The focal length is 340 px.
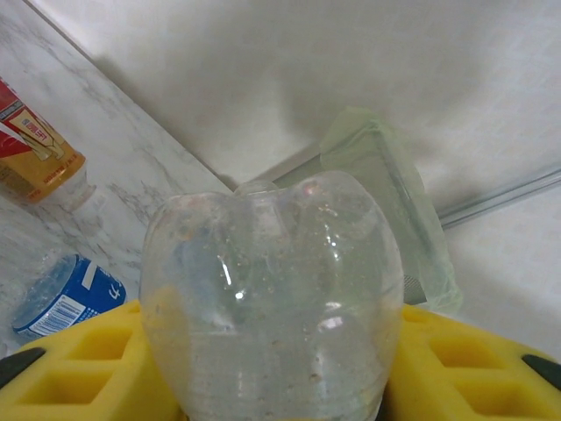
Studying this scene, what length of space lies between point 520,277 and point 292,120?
0.527 metres

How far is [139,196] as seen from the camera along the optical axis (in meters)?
0.421

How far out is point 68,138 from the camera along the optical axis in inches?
14.24

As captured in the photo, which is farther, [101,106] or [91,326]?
[101,106]

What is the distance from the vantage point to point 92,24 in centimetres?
42.1

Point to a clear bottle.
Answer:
(272, 281)

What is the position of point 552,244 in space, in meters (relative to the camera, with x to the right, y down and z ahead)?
(0.523, 0.067, 0.649)

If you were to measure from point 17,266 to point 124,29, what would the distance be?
0.315 metres

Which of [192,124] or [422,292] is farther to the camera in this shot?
[192,124]

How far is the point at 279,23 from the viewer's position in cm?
43.6

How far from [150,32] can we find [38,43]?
125mm

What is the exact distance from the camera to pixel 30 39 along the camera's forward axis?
372mm

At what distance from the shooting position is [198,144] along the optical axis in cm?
57.6

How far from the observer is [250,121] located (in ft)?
1.799

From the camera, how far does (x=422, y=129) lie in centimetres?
58.8

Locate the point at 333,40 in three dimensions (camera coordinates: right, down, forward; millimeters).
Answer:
(73, -226, 458)

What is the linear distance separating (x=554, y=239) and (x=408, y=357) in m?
0.773

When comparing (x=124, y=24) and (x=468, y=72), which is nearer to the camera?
(x=124, y=24)
